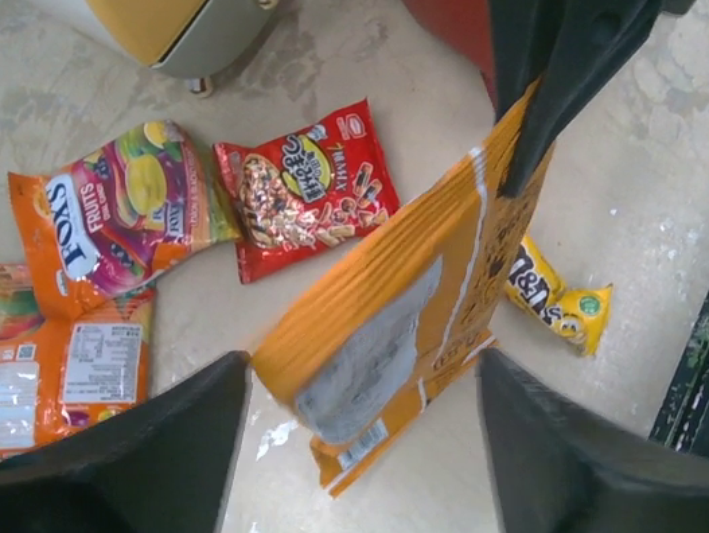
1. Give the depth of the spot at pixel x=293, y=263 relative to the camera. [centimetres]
44.0 cm.
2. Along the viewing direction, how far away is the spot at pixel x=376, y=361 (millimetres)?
186 mm.
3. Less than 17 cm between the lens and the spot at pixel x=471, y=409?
No.
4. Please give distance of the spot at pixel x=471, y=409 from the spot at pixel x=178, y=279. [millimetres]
262 mm.
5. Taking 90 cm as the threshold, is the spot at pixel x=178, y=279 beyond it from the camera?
No.
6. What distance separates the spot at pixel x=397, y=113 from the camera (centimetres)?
46.3 cm.
